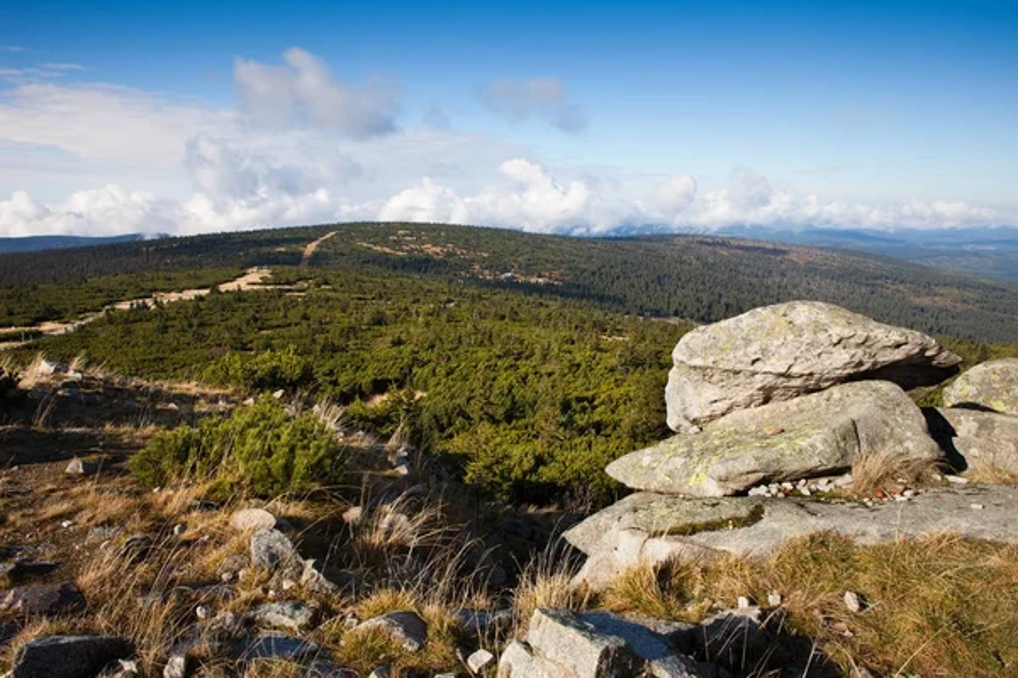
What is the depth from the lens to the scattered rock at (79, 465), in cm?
611.3
